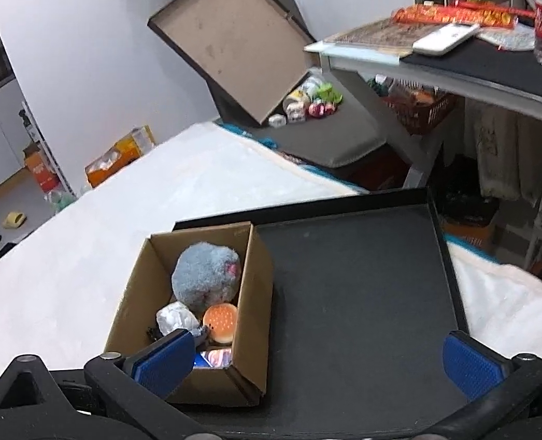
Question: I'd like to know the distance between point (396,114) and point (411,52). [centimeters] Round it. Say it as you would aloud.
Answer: Twenty-nine centimetres

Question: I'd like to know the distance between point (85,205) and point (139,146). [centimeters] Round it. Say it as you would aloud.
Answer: Ninety-four centimetres

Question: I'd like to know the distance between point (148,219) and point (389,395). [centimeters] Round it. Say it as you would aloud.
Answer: Fifty-four centimetres

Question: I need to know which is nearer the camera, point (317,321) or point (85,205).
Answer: Point (317,321)

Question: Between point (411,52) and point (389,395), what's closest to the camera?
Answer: Point (389,395)

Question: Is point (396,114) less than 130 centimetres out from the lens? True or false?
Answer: True

